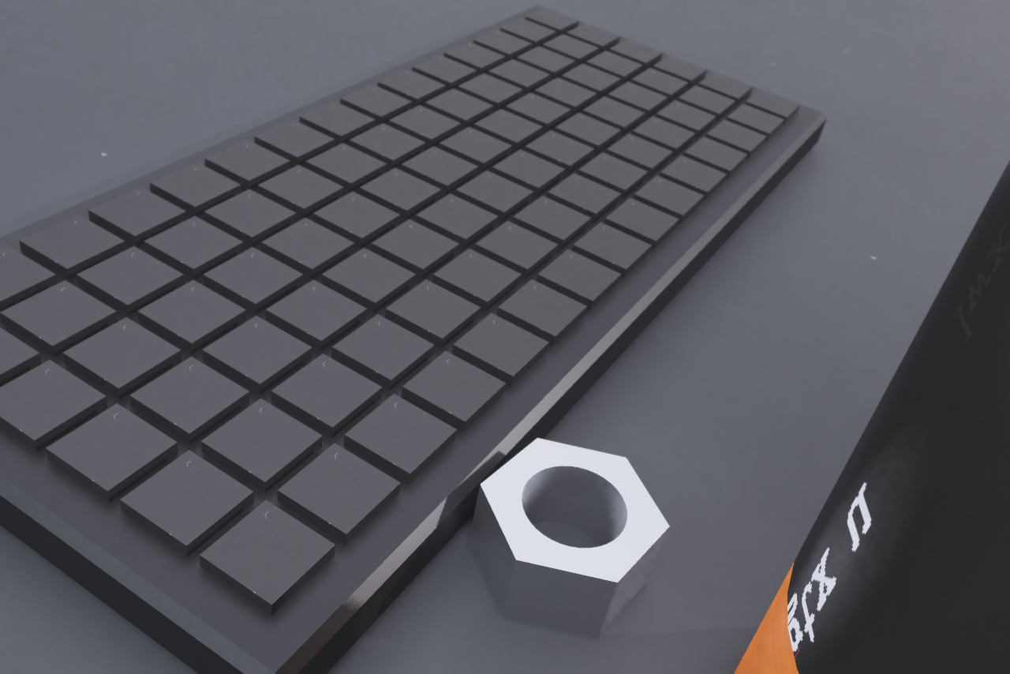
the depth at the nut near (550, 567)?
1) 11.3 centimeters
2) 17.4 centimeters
2

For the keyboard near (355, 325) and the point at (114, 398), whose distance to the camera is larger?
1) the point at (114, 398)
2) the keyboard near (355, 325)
2

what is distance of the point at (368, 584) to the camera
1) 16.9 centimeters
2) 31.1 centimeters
1

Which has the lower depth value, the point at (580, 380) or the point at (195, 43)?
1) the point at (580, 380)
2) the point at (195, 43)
1

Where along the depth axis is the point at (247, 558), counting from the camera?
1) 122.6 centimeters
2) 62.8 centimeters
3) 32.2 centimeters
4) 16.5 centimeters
4

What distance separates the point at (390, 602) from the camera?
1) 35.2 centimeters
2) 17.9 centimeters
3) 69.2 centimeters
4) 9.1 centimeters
2

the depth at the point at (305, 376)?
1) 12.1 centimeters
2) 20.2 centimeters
2

